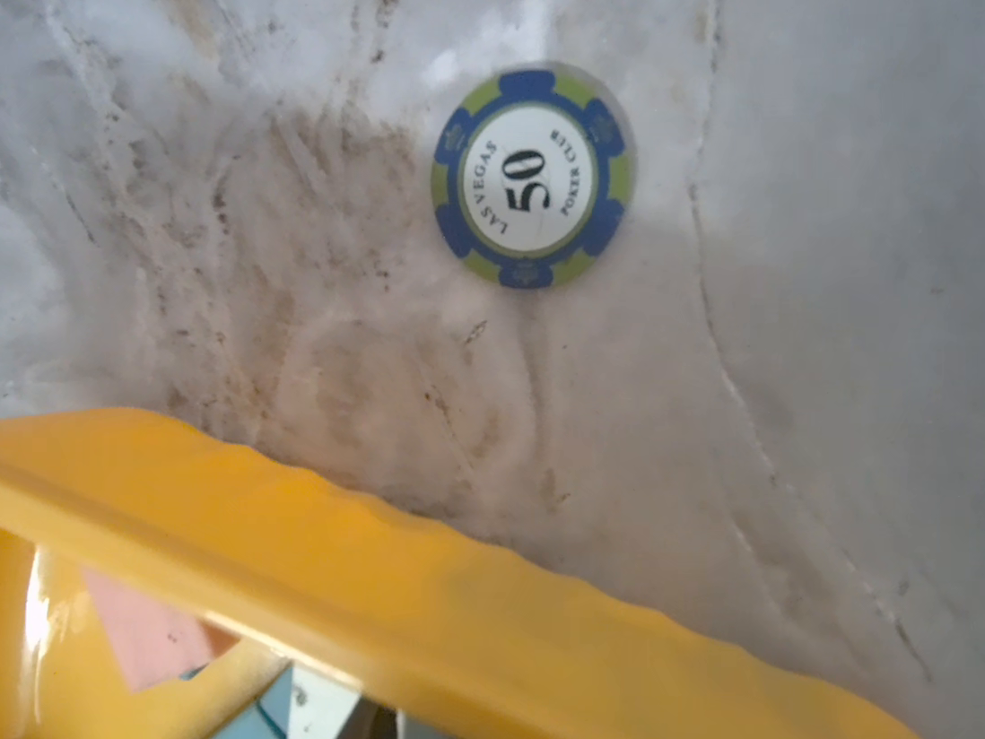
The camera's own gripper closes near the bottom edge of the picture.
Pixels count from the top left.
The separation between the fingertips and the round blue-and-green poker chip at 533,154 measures 0.094 m.
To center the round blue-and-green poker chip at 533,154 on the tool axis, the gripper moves 0.007 m right and 0.070 m up.
